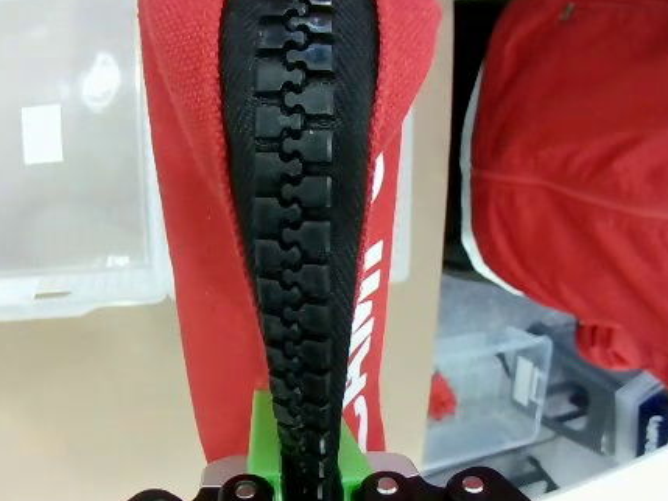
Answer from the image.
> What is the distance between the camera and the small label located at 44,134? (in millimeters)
447 mm
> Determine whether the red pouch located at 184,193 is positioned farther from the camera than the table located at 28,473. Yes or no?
no
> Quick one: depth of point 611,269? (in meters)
0.456 m
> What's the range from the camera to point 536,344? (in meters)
1.685 m
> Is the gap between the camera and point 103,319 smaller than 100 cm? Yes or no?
yes
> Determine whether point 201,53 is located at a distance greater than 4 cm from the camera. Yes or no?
yes
